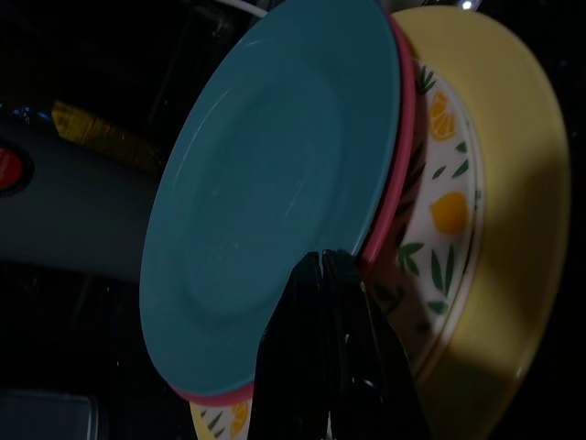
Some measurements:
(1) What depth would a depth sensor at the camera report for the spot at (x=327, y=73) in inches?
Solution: 6.5 inches
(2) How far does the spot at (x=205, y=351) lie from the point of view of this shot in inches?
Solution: 6.4 inches
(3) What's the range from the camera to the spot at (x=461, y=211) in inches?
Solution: 4.5 inches
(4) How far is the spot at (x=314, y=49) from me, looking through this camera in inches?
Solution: 6.8 inches
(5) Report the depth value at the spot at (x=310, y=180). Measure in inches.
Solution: 6.1 inches
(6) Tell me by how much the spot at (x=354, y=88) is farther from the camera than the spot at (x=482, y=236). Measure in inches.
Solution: 1.4 inches
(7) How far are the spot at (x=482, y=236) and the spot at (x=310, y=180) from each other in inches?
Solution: 2.8 inches
